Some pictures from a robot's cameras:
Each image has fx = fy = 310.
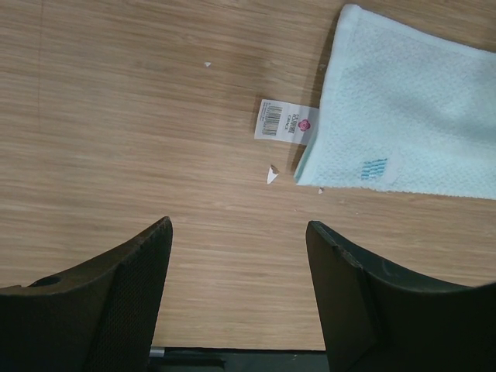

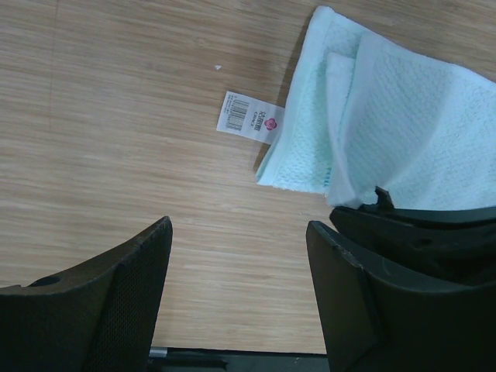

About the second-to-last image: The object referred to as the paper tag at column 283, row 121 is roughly 4.7 centimetres long.
